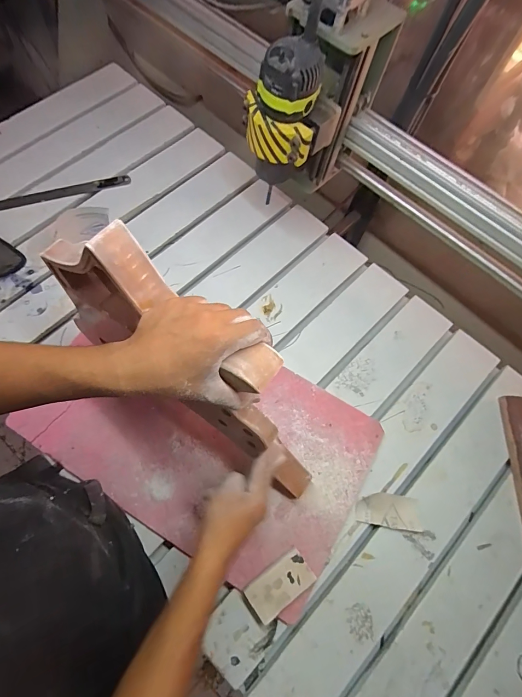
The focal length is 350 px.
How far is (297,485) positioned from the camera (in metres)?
0.51

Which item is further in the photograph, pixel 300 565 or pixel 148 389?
pixel 300 565

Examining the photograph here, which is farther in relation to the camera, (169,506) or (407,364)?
(407,364)

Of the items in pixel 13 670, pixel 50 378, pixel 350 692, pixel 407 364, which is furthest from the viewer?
pixel 407 364

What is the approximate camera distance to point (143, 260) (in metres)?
0.34

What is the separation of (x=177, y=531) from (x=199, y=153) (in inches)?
30.58

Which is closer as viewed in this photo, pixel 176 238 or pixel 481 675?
pixel 481 675

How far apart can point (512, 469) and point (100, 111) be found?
1.11 metres

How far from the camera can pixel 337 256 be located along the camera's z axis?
2.448 ft

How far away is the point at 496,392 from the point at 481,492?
18.1 centimetres

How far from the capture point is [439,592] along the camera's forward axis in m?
0.52

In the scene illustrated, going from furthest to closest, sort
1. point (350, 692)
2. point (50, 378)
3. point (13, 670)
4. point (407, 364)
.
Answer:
point (407, 364) → point (350, 692) → point (50, 378) → point (13, 670)

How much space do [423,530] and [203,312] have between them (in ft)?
1.60

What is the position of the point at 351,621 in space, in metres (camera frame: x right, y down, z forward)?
(0.126, 0.392, 0.485)

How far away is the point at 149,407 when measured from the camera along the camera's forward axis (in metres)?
0.56

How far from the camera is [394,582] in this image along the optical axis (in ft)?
1.69

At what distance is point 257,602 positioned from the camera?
0.46 m

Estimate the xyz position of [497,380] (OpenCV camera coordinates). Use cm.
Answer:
(41.6, 6.1, 66.7)

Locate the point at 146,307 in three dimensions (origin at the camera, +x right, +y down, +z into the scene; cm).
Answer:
(-11.7, -3.9, 34.0)

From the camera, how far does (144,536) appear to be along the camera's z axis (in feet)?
1.62

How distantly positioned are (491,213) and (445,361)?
0.25m

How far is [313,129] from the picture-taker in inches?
20.66

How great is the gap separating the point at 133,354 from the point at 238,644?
442 millimetres
